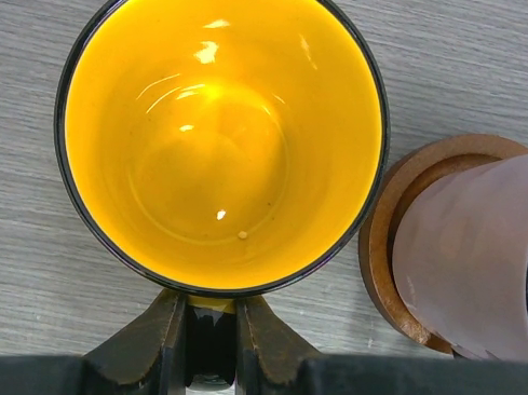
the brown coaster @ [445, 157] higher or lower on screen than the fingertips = higher
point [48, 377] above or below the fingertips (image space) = below
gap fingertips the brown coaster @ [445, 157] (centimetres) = 13.5
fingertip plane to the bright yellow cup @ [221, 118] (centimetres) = 4.8
